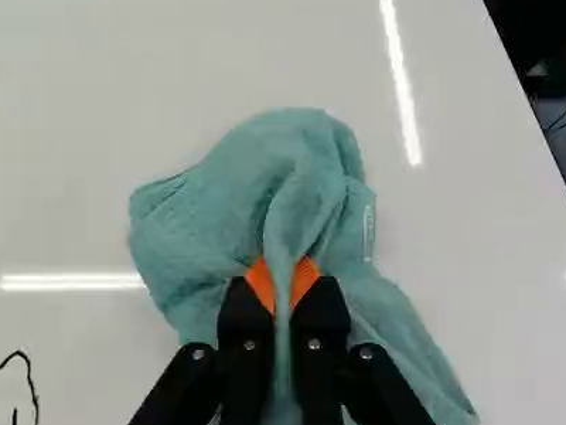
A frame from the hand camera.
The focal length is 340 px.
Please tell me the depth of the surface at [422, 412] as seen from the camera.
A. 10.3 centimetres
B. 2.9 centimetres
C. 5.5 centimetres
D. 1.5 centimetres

A. 10.3 centimetres

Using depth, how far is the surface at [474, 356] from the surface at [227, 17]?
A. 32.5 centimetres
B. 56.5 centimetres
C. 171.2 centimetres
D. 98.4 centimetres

A. 32.5 centimetres

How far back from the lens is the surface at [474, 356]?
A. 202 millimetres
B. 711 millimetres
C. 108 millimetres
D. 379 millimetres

A. 202 millimetres

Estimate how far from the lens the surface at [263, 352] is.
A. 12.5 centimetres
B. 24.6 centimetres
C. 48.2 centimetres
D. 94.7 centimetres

A. 12.5 centimetres

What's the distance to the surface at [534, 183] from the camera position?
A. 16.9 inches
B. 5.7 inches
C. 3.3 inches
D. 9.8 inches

D. 9.8 inches

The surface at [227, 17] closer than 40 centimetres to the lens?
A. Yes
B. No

A. Yes

